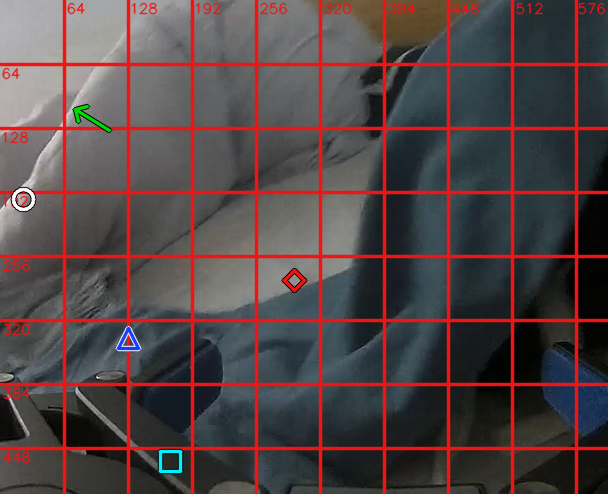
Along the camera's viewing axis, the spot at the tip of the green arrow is 68.4 centimeters out.
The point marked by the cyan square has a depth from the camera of 7.2 centimeters.
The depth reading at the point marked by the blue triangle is 37.0 centimeters.
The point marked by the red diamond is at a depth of 45.6 centimeters.
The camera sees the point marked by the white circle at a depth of 58.7 centimeters.
